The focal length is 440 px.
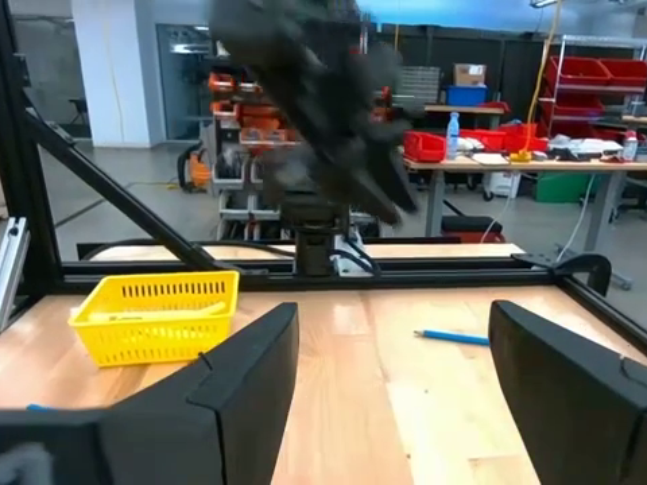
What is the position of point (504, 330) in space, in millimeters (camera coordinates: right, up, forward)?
(40, -19, 92)

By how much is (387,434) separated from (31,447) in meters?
0.361

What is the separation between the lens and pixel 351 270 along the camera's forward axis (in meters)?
0.632

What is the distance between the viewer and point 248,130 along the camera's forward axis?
2.267 m

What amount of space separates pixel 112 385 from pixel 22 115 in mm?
336

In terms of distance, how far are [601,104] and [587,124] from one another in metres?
0.267

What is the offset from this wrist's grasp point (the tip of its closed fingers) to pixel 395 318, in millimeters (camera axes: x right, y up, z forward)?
(74, -77, 434)

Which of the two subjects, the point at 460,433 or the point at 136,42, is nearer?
the point at 460,433

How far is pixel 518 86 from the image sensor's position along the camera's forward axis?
4509 mm

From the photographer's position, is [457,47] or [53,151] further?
[457,47]

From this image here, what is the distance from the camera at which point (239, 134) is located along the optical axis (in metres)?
2.281

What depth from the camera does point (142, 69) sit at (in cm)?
491.9

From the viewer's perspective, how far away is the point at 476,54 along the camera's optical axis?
4421mm

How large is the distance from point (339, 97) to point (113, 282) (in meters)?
0.340

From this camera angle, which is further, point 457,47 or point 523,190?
point 523,190

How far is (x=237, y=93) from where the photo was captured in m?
2.233

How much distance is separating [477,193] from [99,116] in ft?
14.395

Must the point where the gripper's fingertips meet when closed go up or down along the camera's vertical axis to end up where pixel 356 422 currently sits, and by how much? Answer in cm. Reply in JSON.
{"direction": "down", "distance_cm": 13.7}

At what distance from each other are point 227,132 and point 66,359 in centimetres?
196.5

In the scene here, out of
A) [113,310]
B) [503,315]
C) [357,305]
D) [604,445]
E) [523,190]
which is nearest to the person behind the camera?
[604,445]

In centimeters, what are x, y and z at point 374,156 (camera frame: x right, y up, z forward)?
(4.6, 7.6, 38.5)

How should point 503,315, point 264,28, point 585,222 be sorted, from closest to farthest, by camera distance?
point 503,315
point 264,28
point 585,222

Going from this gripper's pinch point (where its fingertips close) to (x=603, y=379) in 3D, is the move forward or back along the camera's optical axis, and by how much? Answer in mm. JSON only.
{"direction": "back", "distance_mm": 46}

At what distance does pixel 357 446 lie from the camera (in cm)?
34.6

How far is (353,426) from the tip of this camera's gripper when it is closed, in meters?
0.293

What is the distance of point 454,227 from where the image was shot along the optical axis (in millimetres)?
2739

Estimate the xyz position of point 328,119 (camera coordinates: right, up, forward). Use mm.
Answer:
(5, 105, 369)
